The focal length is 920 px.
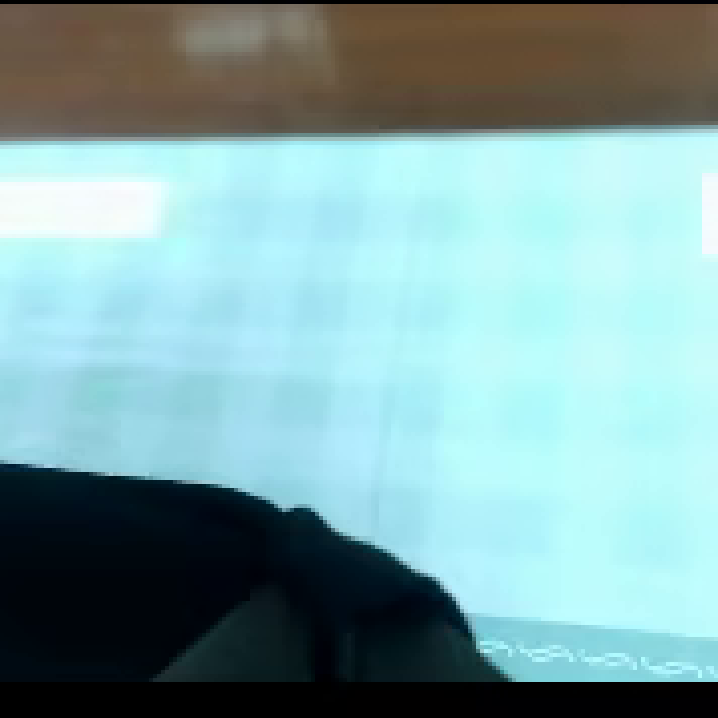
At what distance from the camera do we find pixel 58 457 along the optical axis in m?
0.678

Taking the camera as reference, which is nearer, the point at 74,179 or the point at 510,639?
the point at 510,639

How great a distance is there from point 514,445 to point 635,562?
107mm

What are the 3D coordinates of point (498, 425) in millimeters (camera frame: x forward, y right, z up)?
(633, 95, -46)

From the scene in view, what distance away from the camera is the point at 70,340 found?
72.4 centimetres

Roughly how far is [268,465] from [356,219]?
0.699 ft

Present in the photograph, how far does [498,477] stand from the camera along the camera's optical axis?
617 millimetres

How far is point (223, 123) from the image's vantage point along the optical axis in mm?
798

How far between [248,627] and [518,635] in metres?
0.452

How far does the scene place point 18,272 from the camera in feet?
2.508

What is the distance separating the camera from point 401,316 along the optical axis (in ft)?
2.247

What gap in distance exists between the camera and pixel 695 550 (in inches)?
22.60

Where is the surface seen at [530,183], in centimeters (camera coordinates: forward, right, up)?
(72.0, 13.1, 13.4)

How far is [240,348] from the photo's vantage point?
0.695 m

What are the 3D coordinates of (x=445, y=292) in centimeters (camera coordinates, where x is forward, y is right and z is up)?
(68.9, 6.4, 4.9)

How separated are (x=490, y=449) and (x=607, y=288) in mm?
148

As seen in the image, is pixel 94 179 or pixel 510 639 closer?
pixel 510 639

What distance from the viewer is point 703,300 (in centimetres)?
65.1

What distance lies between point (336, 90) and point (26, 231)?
289 mm

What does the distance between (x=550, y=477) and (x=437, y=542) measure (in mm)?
86
